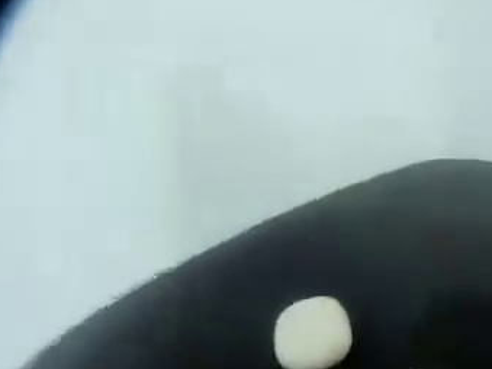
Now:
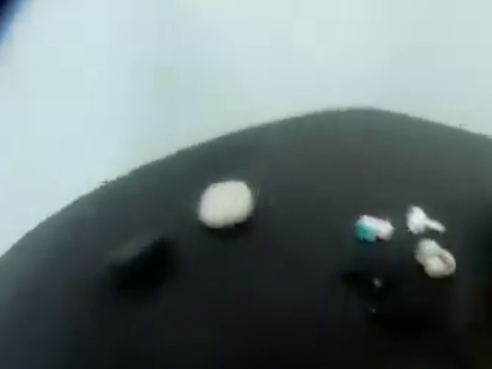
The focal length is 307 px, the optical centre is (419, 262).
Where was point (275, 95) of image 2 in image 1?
[350, 158]
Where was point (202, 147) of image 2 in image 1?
[272, 227]
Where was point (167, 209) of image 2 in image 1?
[232, 329]
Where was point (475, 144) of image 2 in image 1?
out of view
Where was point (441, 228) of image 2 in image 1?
out of view
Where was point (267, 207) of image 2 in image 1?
[374, 331]
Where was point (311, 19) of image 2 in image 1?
[374, 68]
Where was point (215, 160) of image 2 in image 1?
[290, 248]
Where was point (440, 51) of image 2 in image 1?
out of view
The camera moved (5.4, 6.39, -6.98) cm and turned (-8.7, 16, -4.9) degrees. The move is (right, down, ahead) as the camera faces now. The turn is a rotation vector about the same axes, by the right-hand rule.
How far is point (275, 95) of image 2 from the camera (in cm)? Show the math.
Same point in image 1: (350, 158)
Lens distortion: too large to triangulate
Depth by eye ≈ 51.8 cm
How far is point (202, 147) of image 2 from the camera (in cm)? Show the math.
Same point in image 1: (272, 227)
Lens distortion: too large to triangulate
Depth by eye ≈ 39.6 cm
